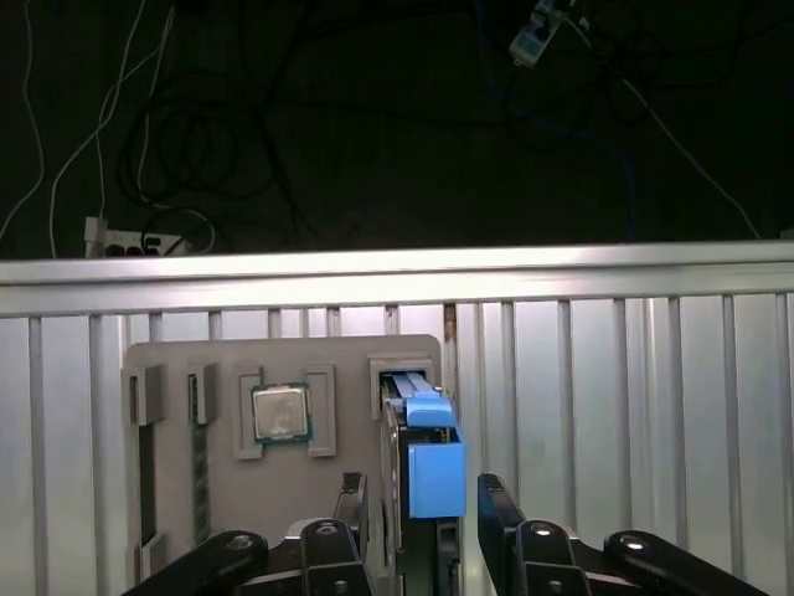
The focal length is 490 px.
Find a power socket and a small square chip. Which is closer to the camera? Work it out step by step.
Power socket: at (106, 242), depth ≈ 113.0 cm
Small square chip: at (279, 404), depth ≈ 31.1 cm
Depths: 31.1 < 113.0
Answer: small square chip
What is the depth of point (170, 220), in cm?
115.5
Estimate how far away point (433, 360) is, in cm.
33.0
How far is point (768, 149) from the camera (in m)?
1.22
